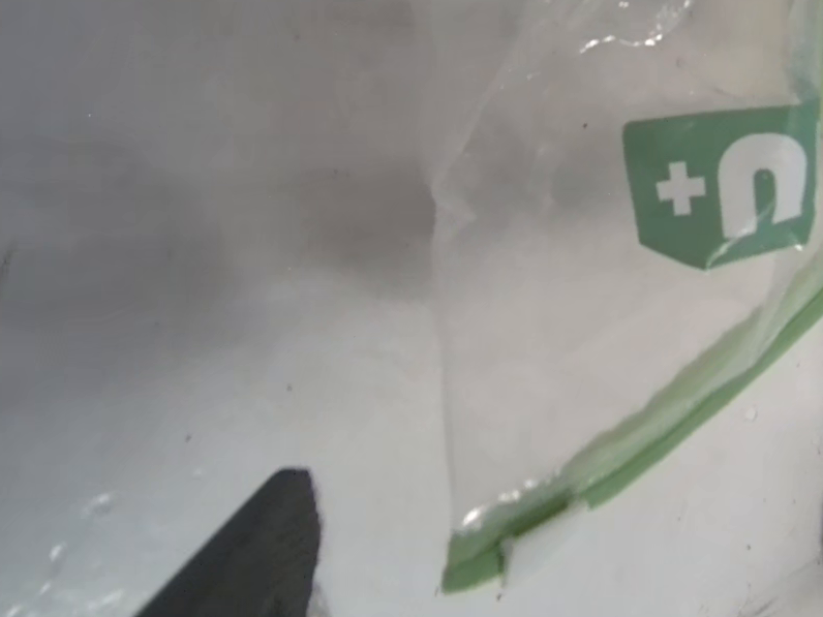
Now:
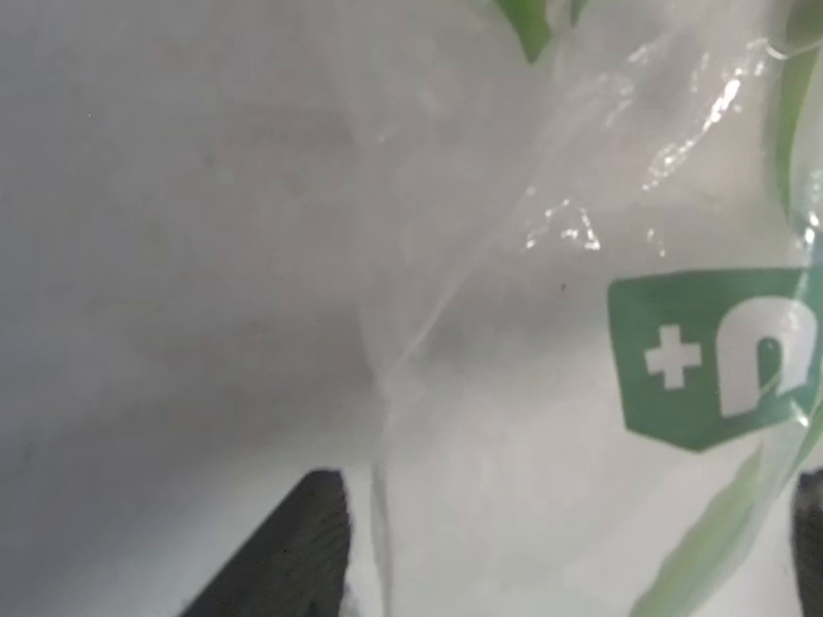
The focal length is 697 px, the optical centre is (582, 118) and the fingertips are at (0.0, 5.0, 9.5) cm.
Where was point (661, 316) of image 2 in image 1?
[670, 153]
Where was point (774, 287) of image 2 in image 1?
[768, 125]
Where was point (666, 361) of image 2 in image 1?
[674, 191]
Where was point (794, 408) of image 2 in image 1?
[791, 238]
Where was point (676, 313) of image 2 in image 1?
[683, 151]
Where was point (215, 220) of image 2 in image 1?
[302, 83]
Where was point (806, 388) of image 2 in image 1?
[801, 219]
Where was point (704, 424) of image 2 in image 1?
[709, 246]
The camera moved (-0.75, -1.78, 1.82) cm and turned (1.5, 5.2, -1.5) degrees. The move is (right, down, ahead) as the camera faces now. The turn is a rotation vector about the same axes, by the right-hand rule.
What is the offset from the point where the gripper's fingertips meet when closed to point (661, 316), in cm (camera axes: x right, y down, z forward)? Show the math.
Match in image 1: (670, 153)
Lens distortion: small
Corrected for the turn = (670, 153) rotated by (-1.5, -5.2, 1.5) degrees = (605, 172)
Parallax in y = 172 − 316 = -144 px
Pixels from centre = 172 − 118 = 54 px
Depth = (focal length × move down − pixels from centre × move ahead) / parallax = (697 × (-1.78) − 54 × 1.82) / (-144) = (-1240.66 − 98.28) / (-144) = -1338.94 / (-144) = 9.3 cm
Right of the camera ≈ 1.1 cm
Down from the camera ≈ 2.5 cm
From the fingertips = (right, down, depth) − fingertips = (1.1, 2.5, 9.3) − (0.0, 5.0, 9.5) = (1.1, -2.5, -0.2) cm
Is that point where the fingertips would close? no
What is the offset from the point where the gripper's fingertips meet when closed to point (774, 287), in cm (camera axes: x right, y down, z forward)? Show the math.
Match in image 1: (768, 125)
Lens distortion: small
Corrected for the turn = (768, 125) rotated by (-1.5, -5.2, 1.5) degrees = (701, 147)
Parallax in y = 147 − 287 = -140 px
Pixels from centre = 147 − 118 = 29 px
Depth = (focal length × move down − pixels from centre × move ahead) / parallax = (697 × (-1.78) − 29 × 1.82) / (-140) = (-1240.66 − 52.78) / (-140) = -1293.44 / (-140) = 9.2 cm
Right of the camera = (x − centre x) × depth / focal length = (774 − 582) × 9.2 / 697 = 2.5 cm
Down from the camera = (y − centre y) × depth / focal length = (287 − 118) × 9.2 / 697 = 2.2 cm
From the fingertips = (right, down, depth) − fingertips = (2.5, 2.2, 9.2) − (0.0, 5.0, 9.5) = (2.5, -2.8, -0.3) cm
Is that point where the fingertips would close? no
